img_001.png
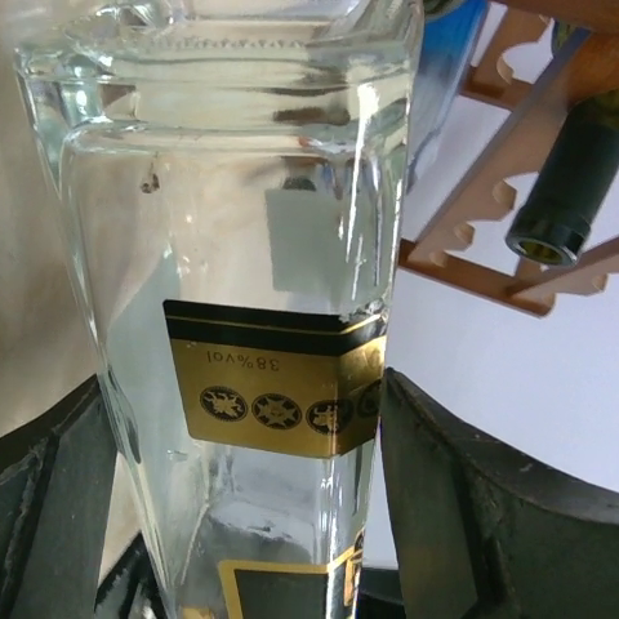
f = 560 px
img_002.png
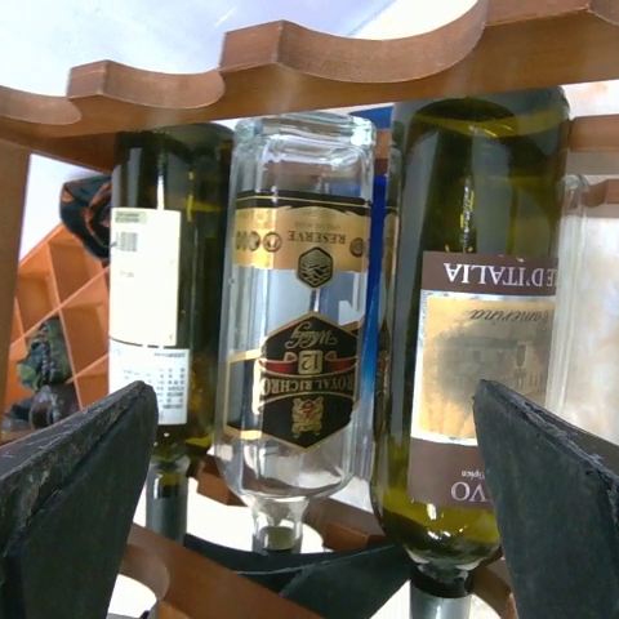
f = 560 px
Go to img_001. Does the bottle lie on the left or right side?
Right.
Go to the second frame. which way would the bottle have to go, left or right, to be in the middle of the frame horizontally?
Left.
